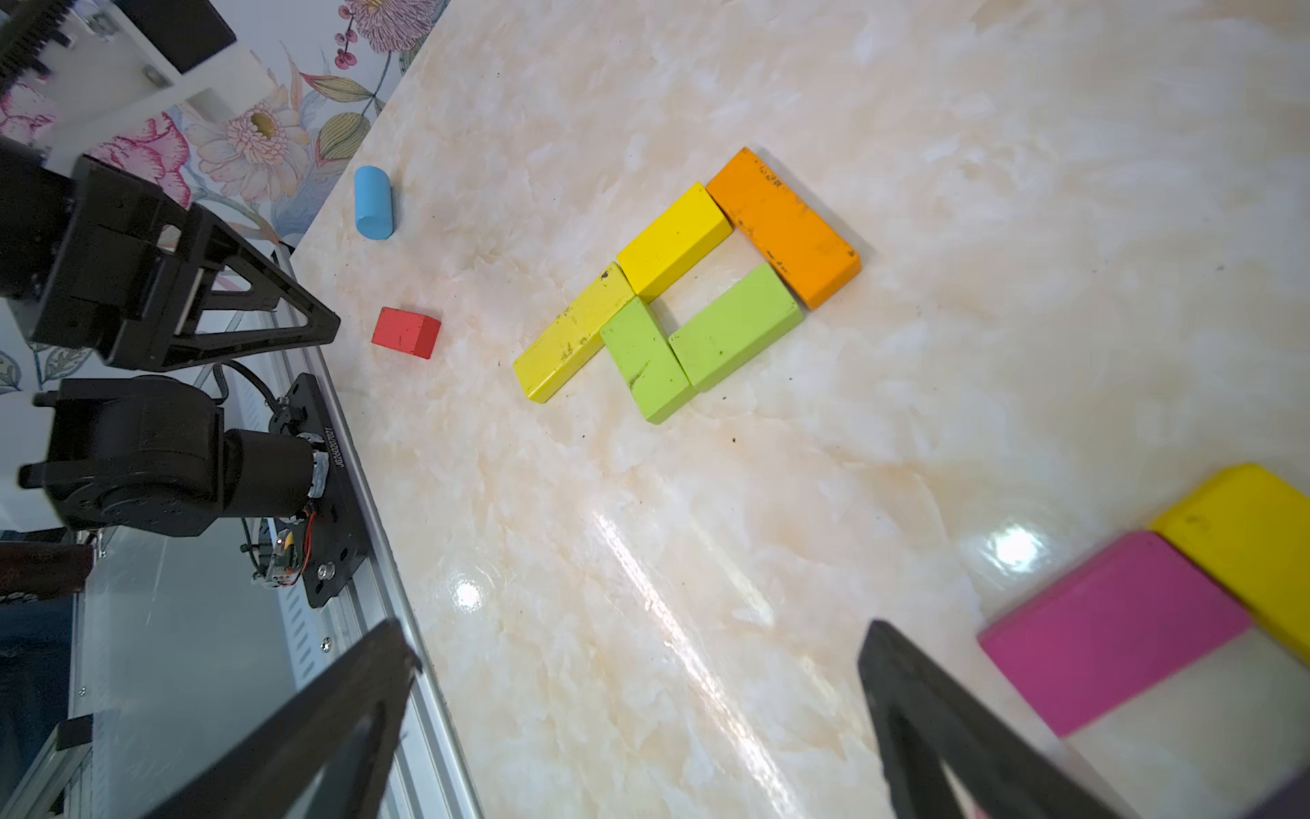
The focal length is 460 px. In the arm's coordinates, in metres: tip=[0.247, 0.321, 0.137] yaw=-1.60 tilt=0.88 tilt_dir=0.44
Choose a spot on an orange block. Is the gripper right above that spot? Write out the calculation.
Orange block: at (816, 263)
Spot straight below the gripper: (779, 599)
Error right in the picture ≈ 0.031 m
Error up in the picture ≈ 0.137 m
Picture right, in the arm's axes = (cos(yaw), sin(yaw)) = (cos(-1.60), sin(-1.60)) = (-0.029, -1.000)
Picture up, in the arm's axes = (-sin(yaw), cos(yaw)) = (1.000, -0.029)
Move = error right * picture right + error up * picture up = 0.031 * (-0.029, -1.000) + 0.137 * (1.000, -0.029) = (0.136, -0.035) m
New position = tip + move = (0.247, 0.321) + (0.136, -0.035) = (0.383, 0.286) m
Length of the move = sqrt(0.136^2 + (-0.035)^2) = 0.140 m
Lined up (within 0.02 m)? 0.140 >= 0.02, so no
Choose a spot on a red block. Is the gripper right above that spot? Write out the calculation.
Red block: at (406, 331)
Spot straight below the gripper: (779, 599)
Error right in the picture ≈ -0.266 m
Error up in the picture ≈ 0.166 m
Picture right, in the arm's axes = (cos(yaw), sin(yaw)) = (cos(-1.60), sin(-1.60)) = (-0.029, -1.000)
Picture up, in the arm's axes = (-sin(yaw), cos(yaw)) = (1.000, -0.029)
Move = error right * picture right + error up * picture up = -0.266 * (-0.029, -1.000) + 0.166 * (1.000, -0.029) = (0.174, 0.261) m
New position = tip + move = (0.247, 0.321) + (0.174, 0.261) = (0.421, 0.582) m
Length of the move = sqrt(0.174^2 + 0.261^2) = 0.314 m
Lined up (within 0.02 m)? 0.314 >= 0.02, so no
